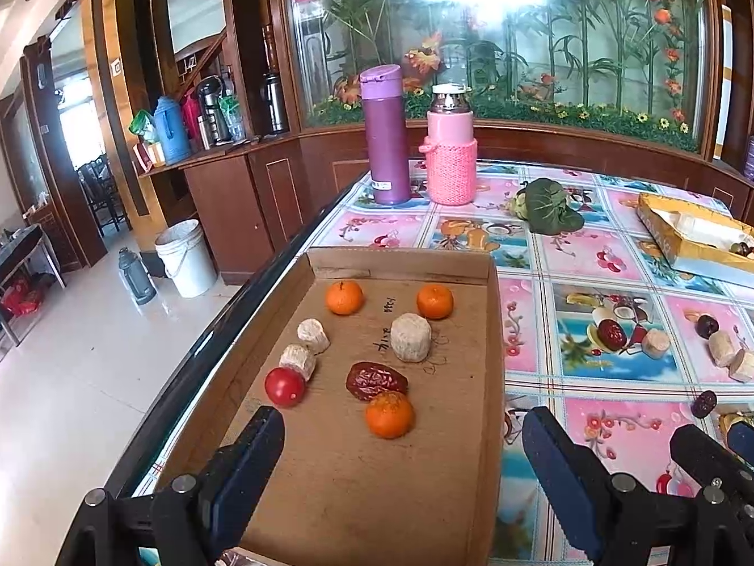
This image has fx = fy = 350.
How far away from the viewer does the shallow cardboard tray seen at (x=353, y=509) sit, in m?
0.193 meters or so.
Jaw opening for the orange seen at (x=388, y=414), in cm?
Just about 3.2 centimeters.
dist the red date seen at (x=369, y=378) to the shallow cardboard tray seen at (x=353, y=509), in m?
My estimate is 0.093 meters.
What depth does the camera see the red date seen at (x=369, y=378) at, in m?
Around 0.245 meters.
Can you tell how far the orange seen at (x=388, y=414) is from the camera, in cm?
Depth: 21.9 centimeters.
